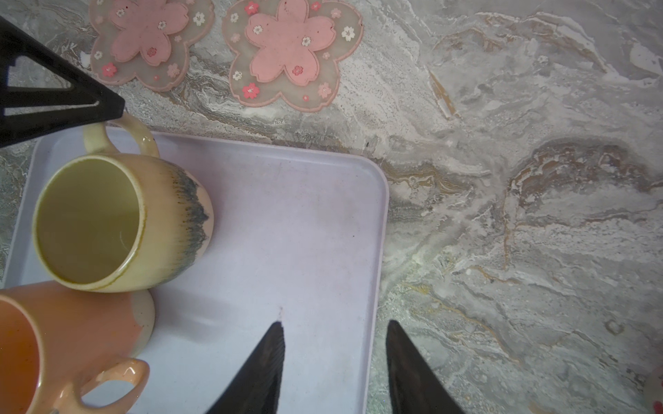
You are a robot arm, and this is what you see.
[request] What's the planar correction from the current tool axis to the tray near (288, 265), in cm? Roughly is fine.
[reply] 4 cm to the left and 7 cm down
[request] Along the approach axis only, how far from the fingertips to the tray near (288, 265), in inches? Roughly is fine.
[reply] 5 in
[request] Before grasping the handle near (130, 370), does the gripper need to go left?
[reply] yes
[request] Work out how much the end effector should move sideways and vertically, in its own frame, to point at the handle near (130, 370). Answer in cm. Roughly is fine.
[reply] 16 cm to the left and 11 cm down
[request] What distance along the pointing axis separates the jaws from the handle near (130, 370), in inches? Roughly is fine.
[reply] 2 in
